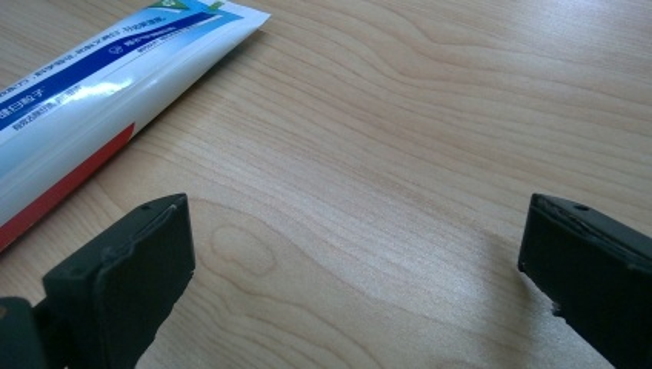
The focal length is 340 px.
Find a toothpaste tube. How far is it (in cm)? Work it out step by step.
Location: (93, 83)
Endpoints: (65, 54), (136, 134)
Span in pixels = sqrt((136 - 65)^2 + (134 - 54)^2) = 107 px
Real span: about 3.9 cm
Distance = focal length * real span / span in pixels = 340 * 3.9 / 107 = 12.4 cm
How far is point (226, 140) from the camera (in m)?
0.13
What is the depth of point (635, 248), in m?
0.06
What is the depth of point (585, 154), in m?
0.12
